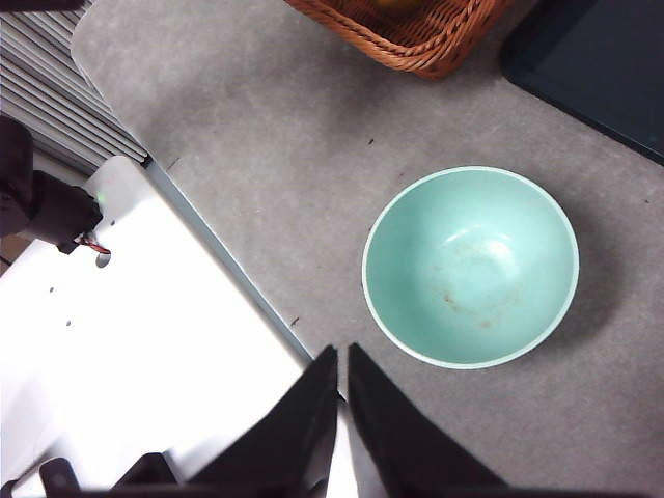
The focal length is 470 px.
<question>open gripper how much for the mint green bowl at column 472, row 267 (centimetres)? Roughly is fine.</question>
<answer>12 cm</answer>
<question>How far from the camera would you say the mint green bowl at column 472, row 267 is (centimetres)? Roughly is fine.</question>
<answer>32 cm</answer>
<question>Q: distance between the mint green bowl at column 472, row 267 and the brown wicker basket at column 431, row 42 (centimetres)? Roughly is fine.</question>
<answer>15 cm</answer>
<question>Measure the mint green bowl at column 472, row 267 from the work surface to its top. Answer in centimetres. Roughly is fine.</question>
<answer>5 cm</answer>
